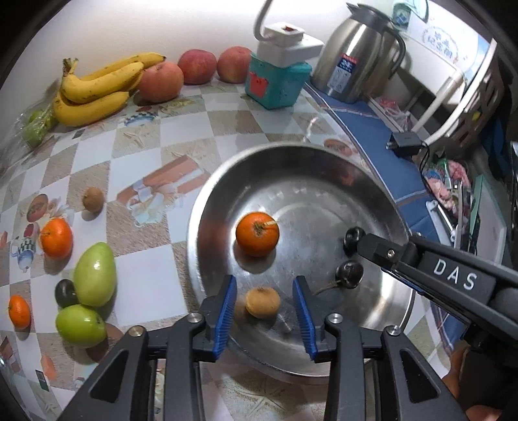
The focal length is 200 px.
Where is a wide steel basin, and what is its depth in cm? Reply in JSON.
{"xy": [207, 233], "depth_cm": 14.9}
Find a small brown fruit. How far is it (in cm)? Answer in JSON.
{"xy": [262, 303], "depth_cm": 13.7}
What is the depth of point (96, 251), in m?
0.115
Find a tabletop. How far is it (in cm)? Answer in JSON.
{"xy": [194, 130], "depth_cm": 22.0}
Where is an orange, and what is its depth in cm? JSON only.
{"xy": [257, 233], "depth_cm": 15.0}
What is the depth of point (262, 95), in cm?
25.9
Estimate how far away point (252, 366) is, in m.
0.108
